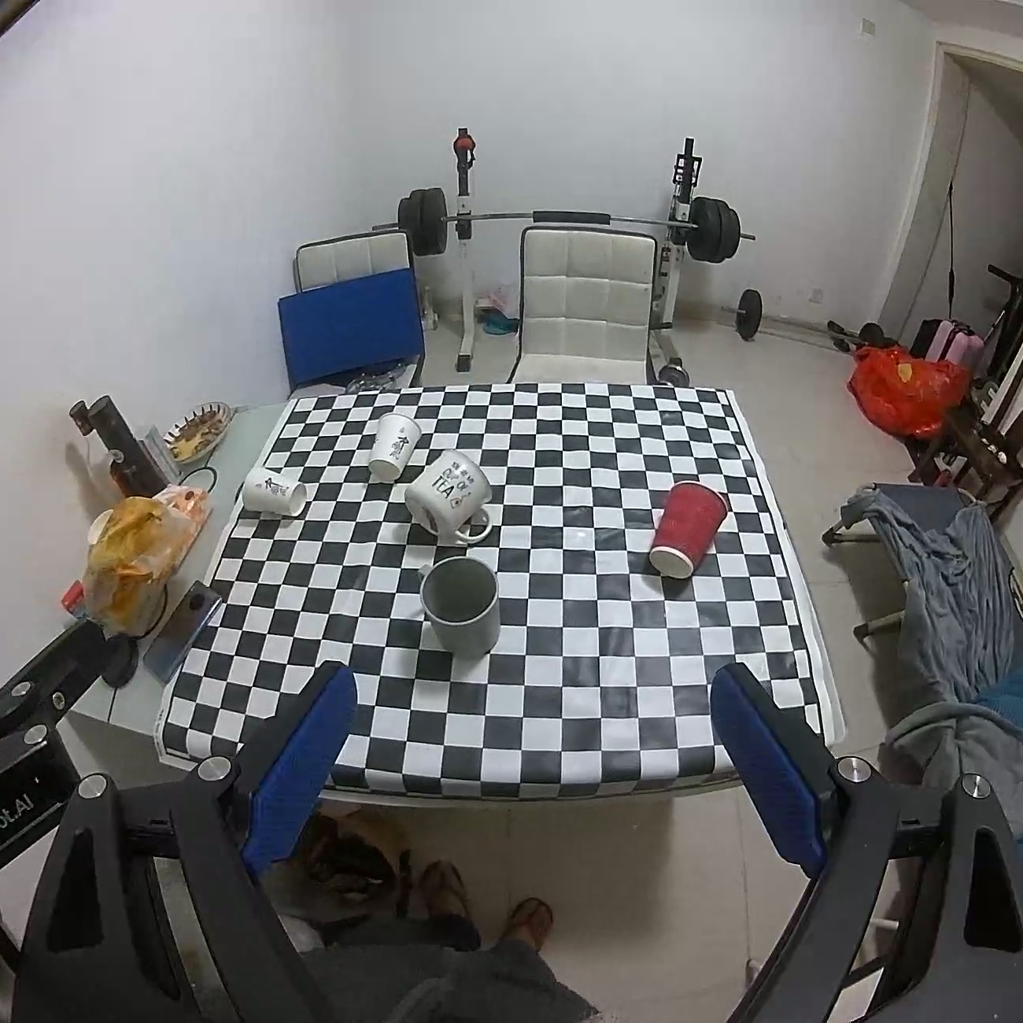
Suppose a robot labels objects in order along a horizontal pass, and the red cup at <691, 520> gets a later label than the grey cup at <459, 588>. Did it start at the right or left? Left
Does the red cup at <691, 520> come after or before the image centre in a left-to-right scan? After
